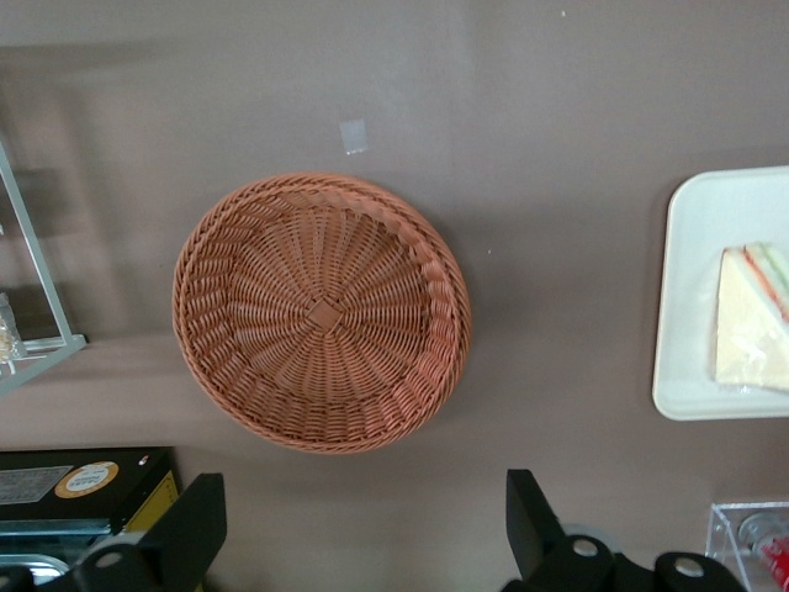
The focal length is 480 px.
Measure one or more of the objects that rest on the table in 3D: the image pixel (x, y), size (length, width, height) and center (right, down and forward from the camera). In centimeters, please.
- brown wicker basket: [321, 312], [28.2, 28.2, 5.9], [-7.2, 2.1, 49.4] cm

